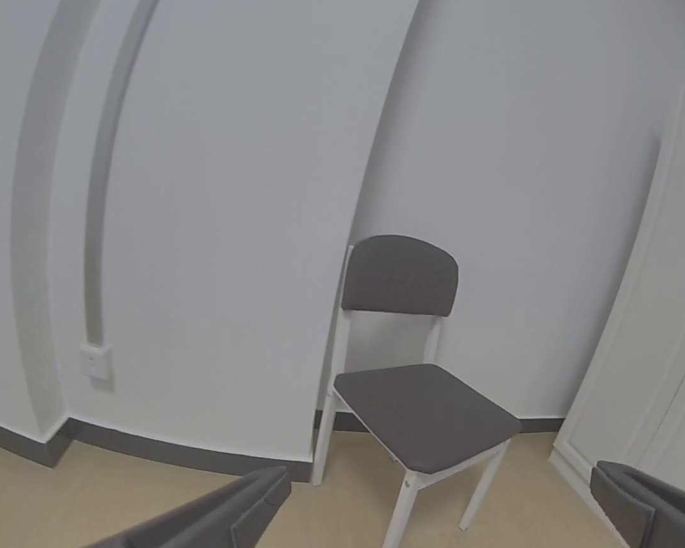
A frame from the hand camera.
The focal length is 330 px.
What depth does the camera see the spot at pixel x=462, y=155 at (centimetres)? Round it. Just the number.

104

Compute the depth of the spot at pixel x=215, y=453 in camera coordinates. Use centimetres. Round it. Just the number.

90

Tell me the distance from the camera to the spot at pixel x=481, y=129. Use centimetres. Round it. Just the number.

102

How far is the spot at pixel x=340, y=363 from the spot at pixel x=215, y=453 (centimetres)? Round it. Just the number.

49

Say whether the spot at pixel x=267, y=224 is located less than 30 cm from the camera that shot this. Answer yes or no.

No

